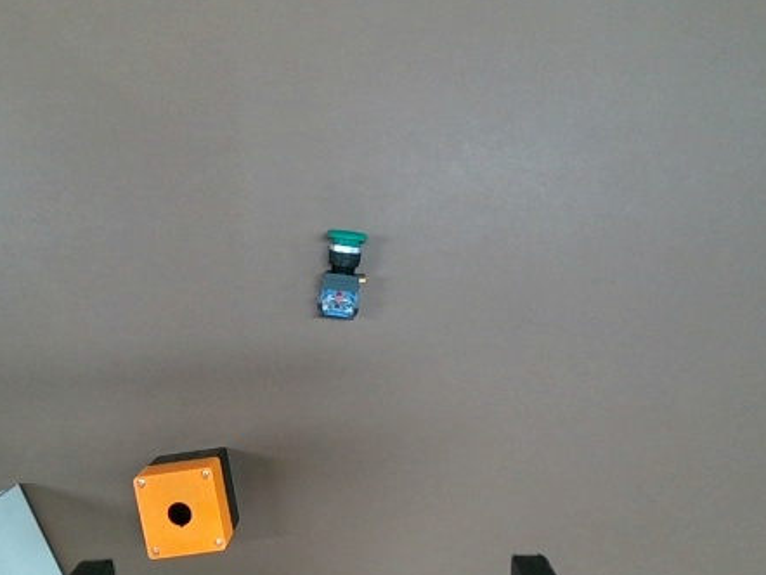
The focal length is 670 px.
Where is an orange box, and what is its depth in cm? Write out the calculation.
Pixel: (184, 491)
Opposite edges: (177, 455), (195, 554)
Size in the image = √((195 − 177)² + (554 − 455)²) = 101 px
Physical size ≈ 9.0 cm
Depth = focal length × physical size ÷ size in the image = 670 × 9.0 ÷ 101 = 59.7 cm
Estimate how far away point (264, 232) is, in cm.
62.5
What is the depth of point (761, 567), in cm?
65.1
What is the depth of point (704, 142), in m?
0.603
